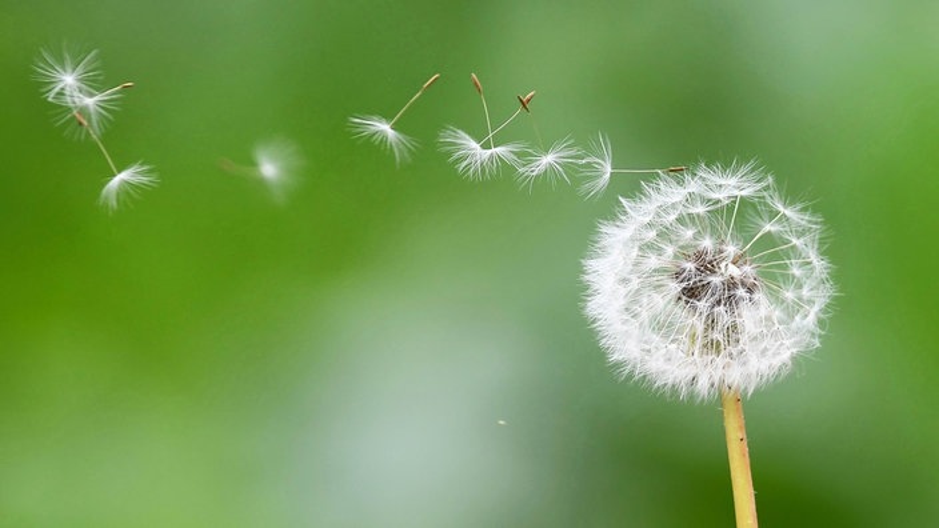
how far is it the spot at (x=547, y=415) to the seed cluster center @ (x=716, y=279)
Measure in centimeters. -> 10.1 cm
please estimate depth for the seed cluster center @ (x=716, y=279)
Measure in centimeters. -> 27.4 cm
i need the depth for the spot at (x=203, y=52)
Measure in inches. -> 15.3 in
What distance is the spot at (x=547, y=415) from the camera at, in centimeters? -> 36.6 cm
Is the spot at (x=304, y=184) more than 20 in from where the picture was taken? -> nope
